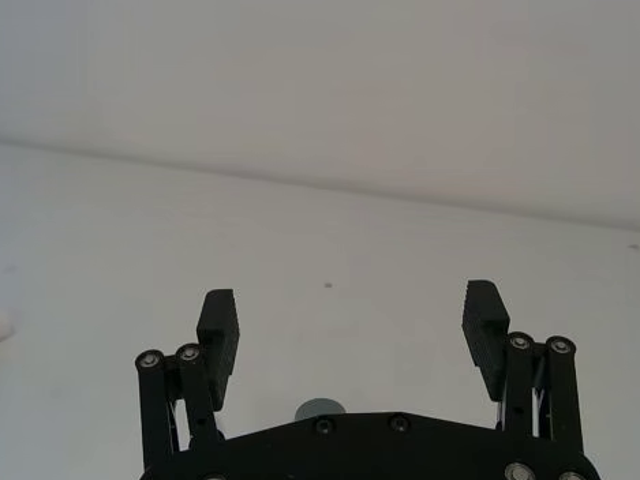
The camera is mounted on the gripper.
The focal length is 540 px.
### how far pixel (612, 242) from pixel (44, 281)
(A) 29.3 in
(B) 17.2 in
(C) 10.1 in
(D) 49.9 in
B

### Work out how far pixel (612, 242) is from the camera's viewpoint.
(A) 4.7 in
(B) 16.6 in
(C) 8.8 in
B

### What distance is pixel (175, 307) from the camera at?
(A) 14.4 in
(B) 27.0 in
A

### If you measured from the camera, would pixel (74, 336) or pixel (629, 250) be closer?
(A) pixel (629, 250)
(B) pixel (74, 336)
B

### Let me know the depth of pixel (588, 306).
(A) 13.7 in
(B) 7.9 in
A

